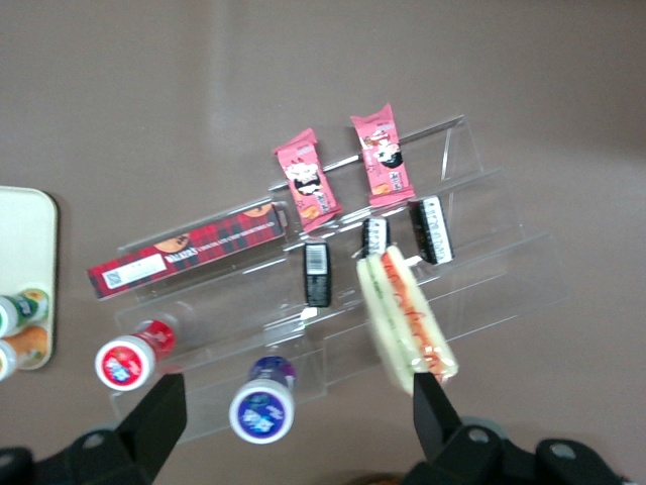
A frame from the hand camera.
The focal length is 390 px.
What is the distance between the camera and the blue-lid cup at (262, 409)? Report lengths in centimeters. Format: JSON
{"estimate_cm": 34.5}
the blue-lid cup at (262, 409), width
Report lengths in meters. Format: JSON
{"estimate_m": 0.054}
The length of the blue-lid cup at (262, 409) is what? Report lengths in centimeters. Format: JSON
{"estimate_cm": 8.7}
